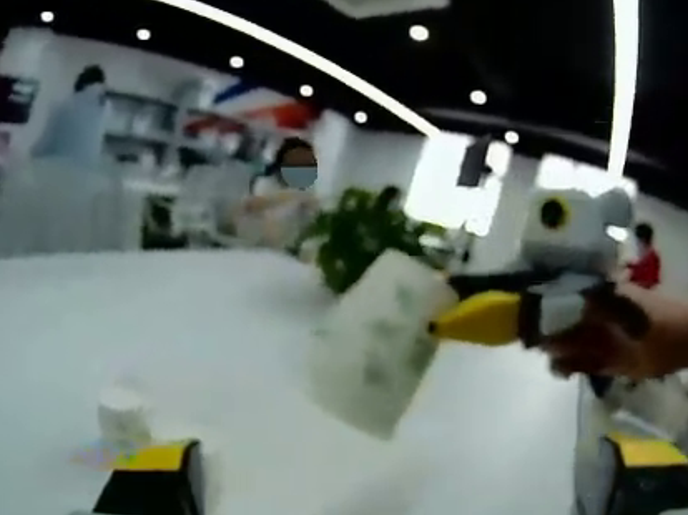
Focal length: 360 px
Question: Were the two exactly the same model, which would appear bigger in this gripper's view, the paper cup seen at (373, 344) or the green plant?
Answer: The paper cup

Question: If you moved straight from the lens to each object at the same pace, which trip, to the paper cup or the green plant, would be quicker?
Answer: The paper cup

Question: Which side of the photo, top or bottom, should a crop start from so that the green plant disappears before the paper cup?
Answer: Top

